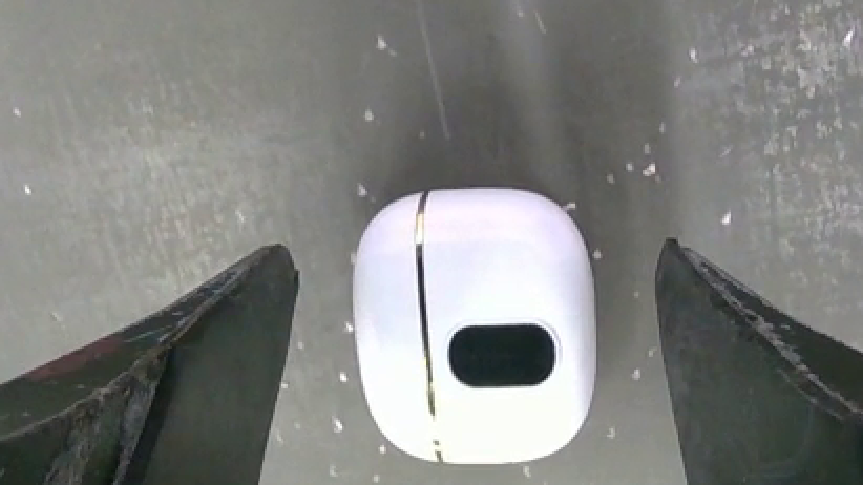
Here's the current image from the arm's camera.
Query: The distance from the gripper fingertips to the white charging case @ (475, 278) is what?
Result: The fingertips are 0.7 cm from the white charging case @ (475, 278).
